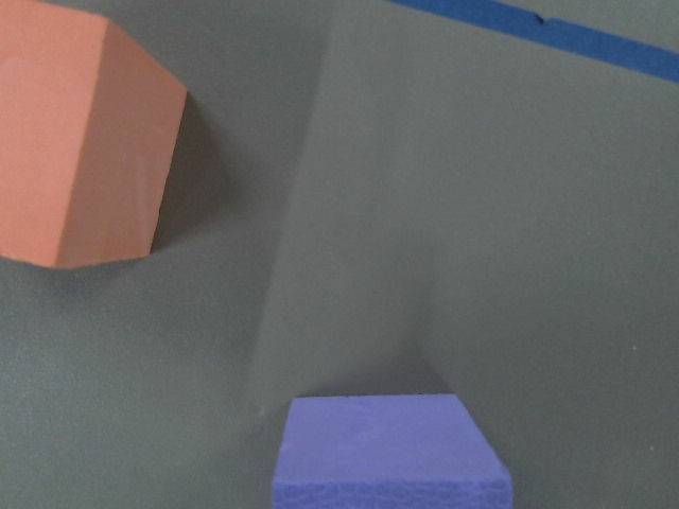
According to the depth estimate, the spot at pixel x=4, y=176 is 117 mm from the camera.
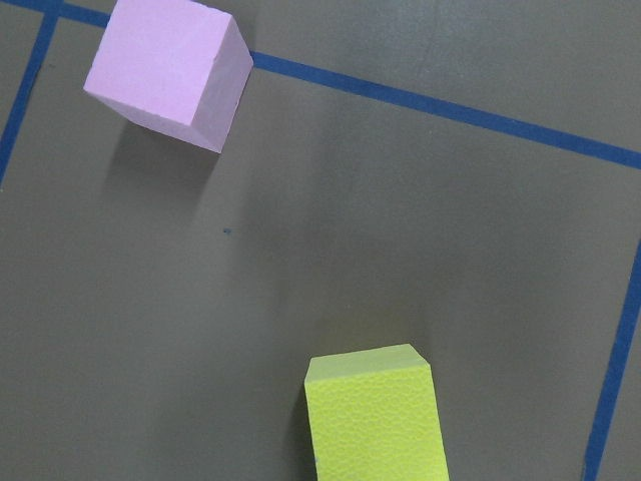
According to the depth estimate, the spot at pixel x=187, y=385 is 286 mm from the camera.
